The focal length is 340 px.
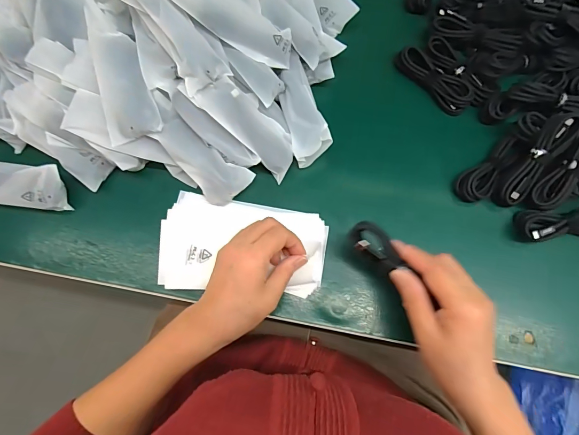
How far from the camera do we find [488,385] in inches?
10.90

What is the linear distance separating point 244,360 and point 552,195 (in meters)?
0.379

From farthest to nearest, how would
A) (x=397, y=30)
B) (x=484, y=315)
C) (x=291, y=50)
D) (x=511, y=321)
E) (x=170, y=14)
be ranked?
1. (x=397, y=30)
2. (x=291, y=50)
3. (x=511, y=321)
4. (x=170, y=14)
5. (x=484, y=315)

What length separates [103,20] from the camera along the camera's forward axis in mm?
351

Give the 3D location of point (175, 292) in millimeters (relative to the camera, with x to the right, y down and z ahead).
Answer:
(-124, 82, 371)

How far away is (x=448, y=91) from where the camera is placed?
412mm

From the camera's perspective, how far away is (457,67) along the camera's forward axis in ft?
1.378

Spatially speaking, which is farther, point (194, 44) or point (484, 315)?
point (194, 44)

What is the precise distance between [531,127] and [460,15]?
0.565 ft

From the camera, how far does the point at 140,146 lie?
1.223 ft

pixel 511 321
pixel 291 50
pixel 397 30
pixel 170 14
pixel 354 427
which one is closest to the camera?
pixel 354 427

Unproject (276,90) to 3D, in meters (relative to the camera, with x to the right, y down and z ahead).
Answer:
(-0.016, -0.151, 0.393)

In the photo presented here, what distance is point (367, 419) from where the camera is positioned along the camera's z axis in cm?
22.1

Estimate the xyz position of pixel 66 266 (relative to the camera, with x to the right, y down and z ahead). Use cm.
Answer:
(-24.7, 5.4, 37.5)

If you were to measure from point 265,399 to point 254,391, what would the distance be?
10 millimetres

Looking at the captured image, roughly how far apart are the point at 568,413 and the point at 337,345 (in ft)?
2.469

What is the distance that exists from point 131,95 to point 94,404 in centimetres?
29.4

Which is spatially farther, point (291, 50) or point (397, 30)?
point (397, 30)

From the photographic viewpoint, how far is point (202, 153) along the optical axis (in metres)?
0.374

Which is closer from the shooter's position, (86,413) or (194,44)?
(86,413)

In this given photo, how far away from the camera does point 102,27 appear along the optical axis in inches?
13.74

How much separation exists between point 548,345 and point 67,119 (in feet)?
1.792

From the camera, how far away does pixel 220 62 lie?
349 mm
